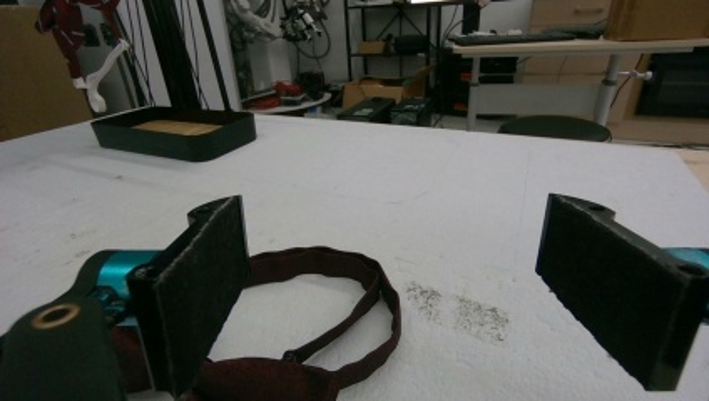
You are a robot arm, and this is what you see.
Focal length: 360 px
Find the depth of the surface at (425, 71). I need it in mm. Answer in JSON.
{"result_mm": 2669}
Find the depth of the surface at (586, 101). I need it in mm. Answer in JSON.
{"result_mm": 1649}
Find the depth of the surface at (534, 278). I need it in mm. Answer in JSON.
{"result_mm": 194}
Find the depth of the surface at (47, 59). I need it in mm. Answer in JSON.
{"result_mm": 1613}
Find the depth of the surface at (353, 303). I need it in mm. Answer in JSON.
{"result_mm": 188}
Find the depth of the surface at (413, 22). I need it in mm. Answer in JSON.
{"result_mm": 3084}
